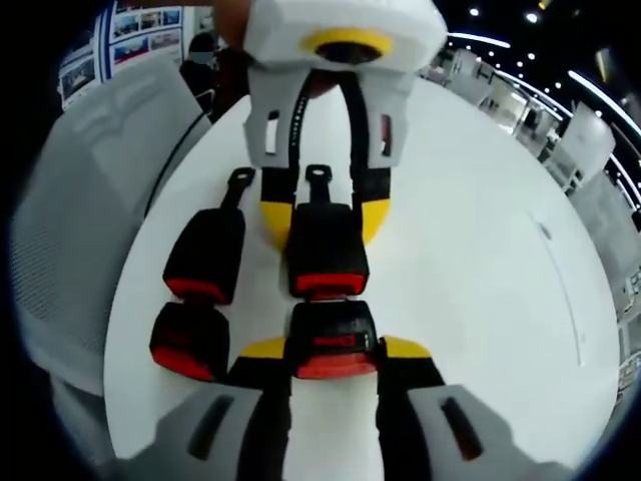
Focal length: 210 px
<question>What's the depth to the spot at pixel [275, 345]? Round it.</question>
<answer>9 cm</answer>
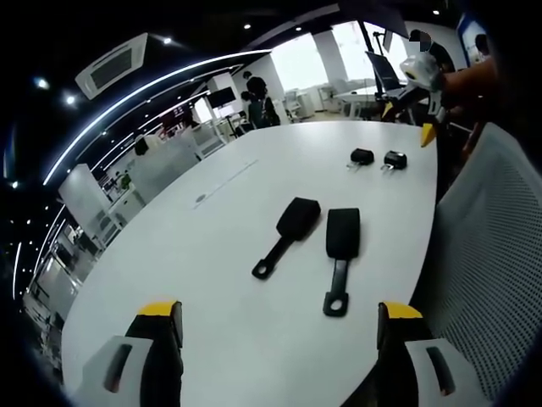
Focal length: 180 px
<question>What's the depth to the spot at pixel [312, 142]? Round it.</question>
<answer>60 cm</answer>
